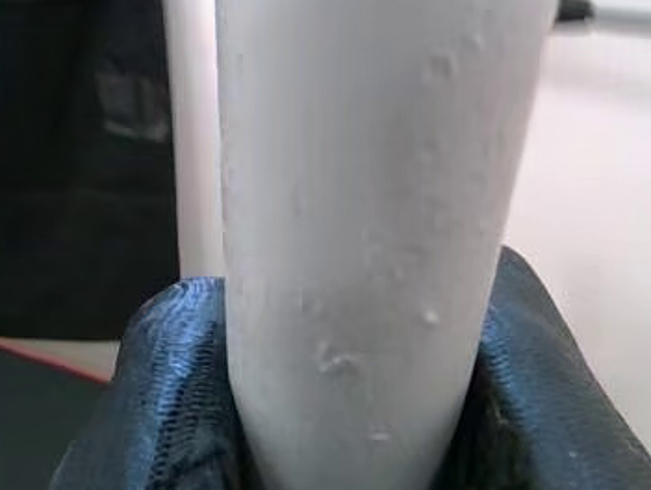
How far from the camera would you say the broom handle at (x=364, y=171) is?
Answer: around 0.06m
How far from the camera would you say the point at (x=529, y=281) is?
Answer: around 0.08m
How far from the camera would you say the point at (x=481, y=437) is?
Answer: around 0.07m
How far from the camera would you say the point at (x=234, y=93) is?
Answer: around 0.06m
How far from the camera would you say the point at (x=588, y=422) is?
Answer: around 0.06m
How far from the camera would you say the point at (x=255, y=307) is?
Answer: around 0.06m
